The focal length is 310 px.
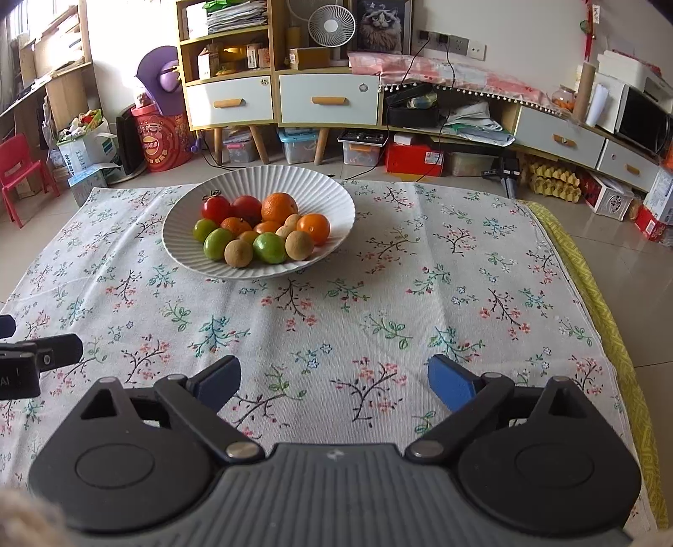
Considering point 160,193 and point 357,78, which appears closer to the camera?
point 160,193

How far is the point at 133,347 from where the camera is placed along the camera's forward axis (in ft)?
0.80

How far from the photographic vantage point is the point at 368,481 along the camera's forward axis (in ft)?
0.15

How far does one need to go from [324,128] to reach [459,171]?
1.884 feet

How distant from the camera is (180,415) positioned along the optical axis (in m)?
0.06

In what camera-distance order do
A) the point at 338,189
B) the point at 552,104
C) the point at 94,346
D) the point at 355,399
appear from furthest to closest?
the point at 552,104 > the point at 338,189 > the point at 94,346 > the point at 355,399

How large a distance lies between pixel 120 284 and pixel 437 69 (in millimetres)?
1154

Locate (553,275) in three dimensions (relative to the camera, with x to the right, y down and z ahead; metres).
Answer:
(0.257, -0.012, 0.302)

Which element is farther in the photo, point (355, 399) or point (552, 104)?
point (552, 104)

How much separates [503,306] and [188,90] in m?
1.29

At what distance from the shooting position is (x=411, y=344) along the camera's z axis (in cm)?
24.7

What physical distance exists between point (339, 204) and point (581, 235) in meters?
1.18

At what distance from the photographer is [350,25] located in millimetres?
852

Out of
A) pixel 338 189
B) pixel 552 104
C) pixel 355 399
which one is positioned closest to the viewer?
pixel 355 399

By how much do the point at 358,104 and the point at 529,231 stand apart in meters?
0.88

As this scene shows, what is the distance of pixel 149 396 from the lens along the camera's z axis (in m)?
0.07

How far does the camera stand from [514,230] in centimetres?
36.0

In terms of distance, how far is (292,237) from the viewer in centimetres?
26.6

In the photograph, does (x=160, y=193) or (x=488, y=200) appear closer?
(x=488, y=200)

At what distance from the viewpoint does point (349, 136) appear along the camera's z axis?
1112 millimetres

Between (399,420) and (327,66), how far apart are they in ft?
3.81

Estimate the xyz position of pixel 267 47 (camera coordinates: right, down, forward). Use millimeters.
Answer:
(-268, -964, 976)

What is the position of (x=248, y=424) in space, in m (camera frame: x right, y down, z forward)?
(-0.061, 0.099, 0.201)
